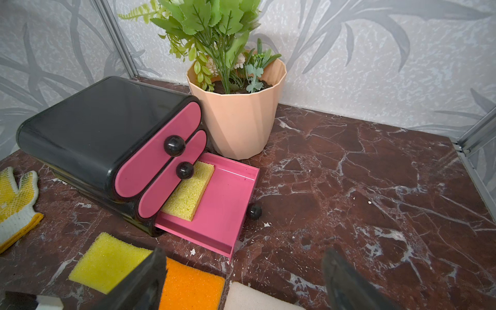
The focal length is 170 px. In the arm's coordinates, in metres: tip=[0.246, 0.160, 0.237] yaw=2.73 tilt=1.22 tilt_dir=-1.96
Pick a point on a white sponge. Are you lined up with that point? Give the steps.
White sponge: pixel (254, 297)
Where the gripper would land if lowered vertically: (251, 303)
Gap right in the image ≈ 0.005 m
Gap up in the image ≈ 0.006 m
Image right, in the arm's axes = (cos(yaw), sin(yaw)) = (cos(2.73), sin(2.73)) = (-0.916, 0.400)
Image up, in the arm's axes = (-sin(yaw), cos(yaw)) = (-0.400, -0.916)
Move = gap right * image right + gap up * image up = 0.005 * (-0.916, 0.400) + 0.006 * (-0.400, -0.916) = (-0.007, -0.003) m
Target = tip + move = (0.246, 0.160) + (-0.007, -0.003) = (0.239, 0.157) m
Length of the move = sqrt((-0.007)^2 + (-0.003)^2) = 0.008 m
Lined up (within 0.02 m)? 0.008 < 0.02, so yes
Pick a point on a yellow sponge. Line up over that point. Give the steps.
Yellow sponge: pixel (187, 192)
Where the gripper would land if lowered vertically: (251, 303)
Gap right in the image ≈ -0.123 m
Gap up in the image ≈ 0.164 m
Image right, in the arm's axes = (cos(yaw), sin(yaw)) = (cos(2.73), sin(2.73)) = (-0.916, 0.400)
Image up, in the arm's axes = (-sin(yaw), cos(yaw)) = (-0.400, -0.916)
Move = gap right * image right + gap up * image up = -0.123 * (-0.916, 0.400) + 0.164 * (-0.400, -0.916) = (0.047, -0.199) m
Target = tip + move = (0.246, 0.160) + (0.047, -0.199) = (0.293, -0.039) m
Length of the move = sqrt(0.047^2 + (-0.199)^2) = 0.204 m
Lined up before the move (within 0.02 m)? 0.204 >= 0.02, so no
